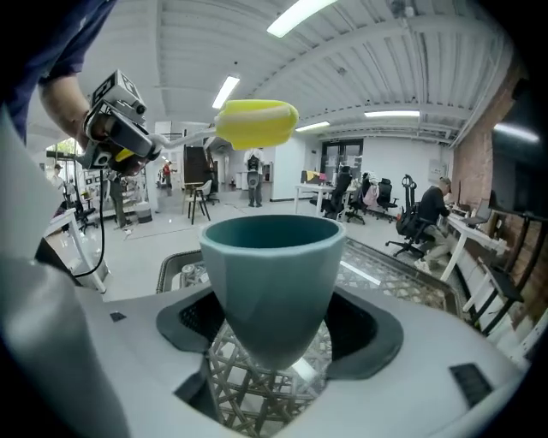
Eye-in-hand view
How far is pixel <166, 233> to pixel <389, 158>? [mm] 5830
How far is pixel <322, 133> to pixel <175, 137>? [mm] 7988
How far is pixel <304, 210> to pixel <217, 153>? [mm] 4936
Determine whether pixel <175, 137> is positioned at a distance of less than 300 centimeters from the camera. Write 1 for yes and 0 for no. 0
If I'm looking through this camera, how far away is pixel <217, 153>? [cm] 533.5
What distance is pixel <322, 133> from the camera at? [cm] 419.9
